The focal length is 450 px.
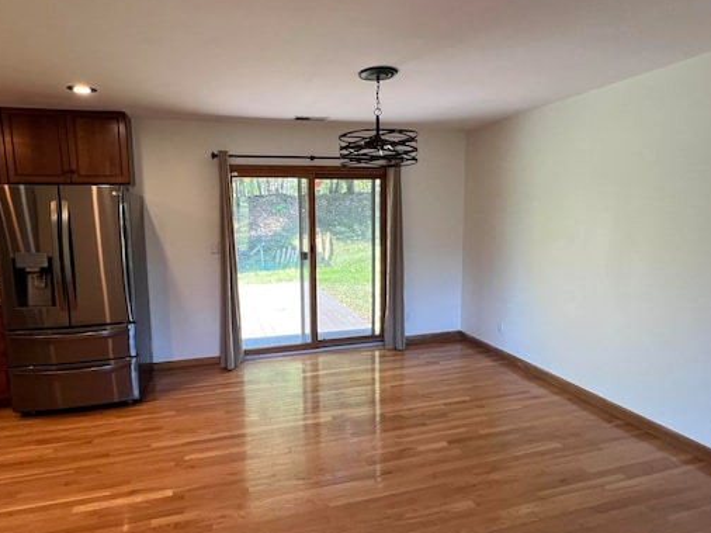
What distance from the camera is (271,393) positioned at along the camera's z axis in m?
3.94

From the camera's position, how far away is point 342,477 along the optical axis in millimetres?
2691

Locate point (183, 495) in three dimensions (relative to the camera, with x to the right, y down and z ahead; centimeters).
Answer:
(-98, 129, 248)

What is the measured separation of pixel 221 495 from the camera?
2484 mm

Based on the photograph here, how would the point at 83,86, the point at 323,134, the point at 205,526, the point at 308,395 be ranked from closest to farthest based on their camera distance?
the point at 205,526, the point at 83,86, the point at 308,395, the point at 323,134

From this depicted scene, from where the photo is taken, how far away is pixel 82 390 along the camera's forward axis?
11.6 feet

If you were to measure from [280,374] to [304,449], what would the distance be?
4.79 ft

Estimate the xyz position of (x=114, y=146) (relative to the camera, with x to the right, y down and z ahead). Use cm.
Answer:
(-208, -103, 378)

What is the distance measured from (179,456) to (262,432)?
589mm

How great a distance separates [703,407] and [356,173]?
3.60 meters

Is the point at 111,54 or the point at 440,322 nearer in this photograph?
the point at 111,54

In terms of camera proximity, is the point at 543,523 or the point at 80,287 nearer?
the point at 543,523

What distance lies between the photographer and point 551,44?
102 inches

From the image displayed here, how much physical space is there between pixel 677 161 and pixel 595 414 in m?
1.92

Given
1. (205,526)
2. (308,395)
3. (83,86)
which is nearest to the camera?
(205,526)

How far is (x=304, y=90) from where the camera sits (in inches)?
131

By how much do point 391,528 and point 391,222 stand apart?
3.35 metres

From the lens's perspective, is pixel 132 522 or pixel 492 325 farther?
pixel 492 325

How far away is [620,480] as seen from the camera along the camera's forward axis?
2.72m

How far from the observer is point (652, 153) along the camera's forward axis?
10.6 ft

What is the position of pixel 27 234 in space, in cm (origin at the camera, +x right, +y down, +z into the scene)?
(-249, -24, 328)

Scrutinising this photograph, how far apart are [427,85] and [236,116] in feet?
6.06

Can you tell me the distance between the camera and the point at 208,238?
4518 millimetres
